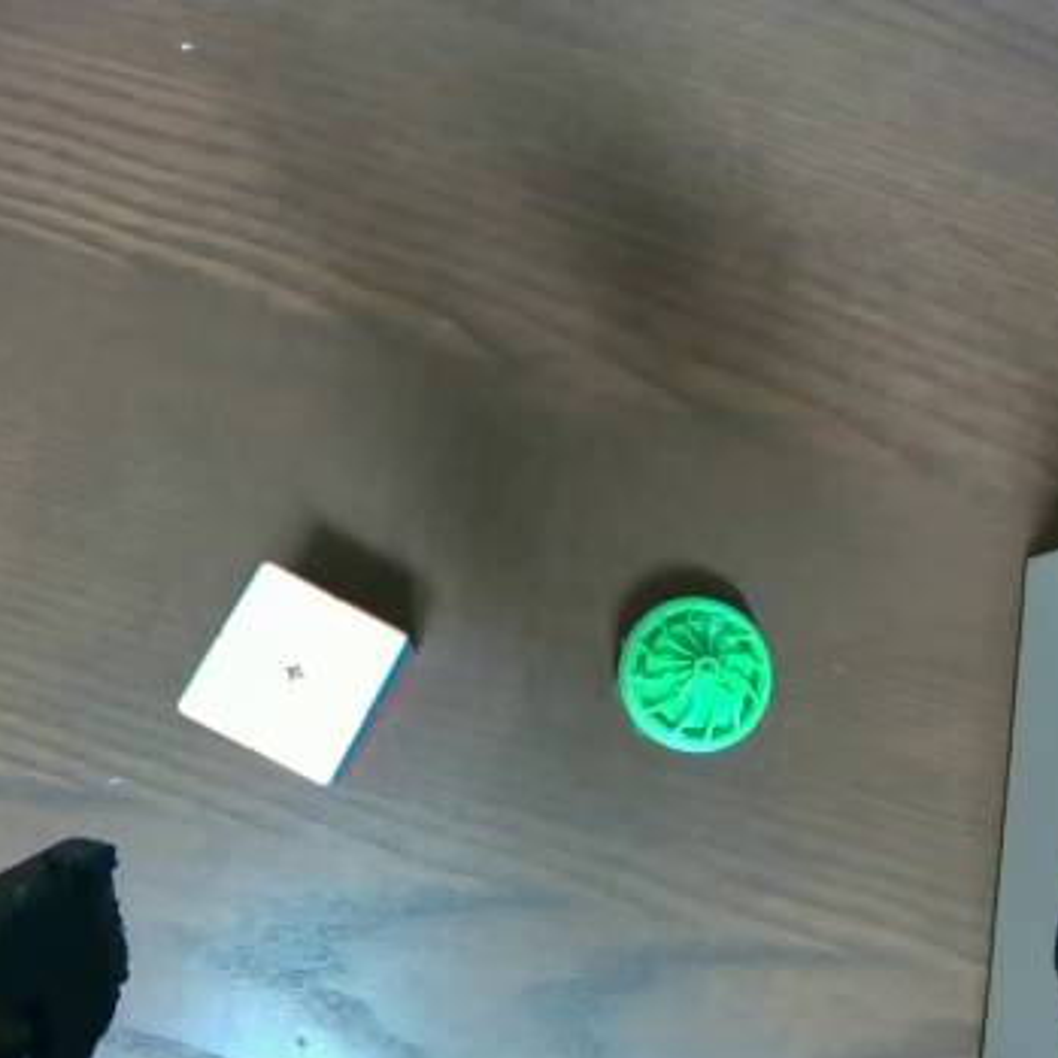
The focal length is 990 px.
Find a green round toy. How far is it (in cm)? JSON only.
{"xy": [695, 665], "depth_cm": 32.9}
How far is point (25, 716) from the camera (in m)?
0.326
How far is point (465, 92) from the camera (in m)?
0.389
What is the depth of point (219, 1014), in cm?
31.6
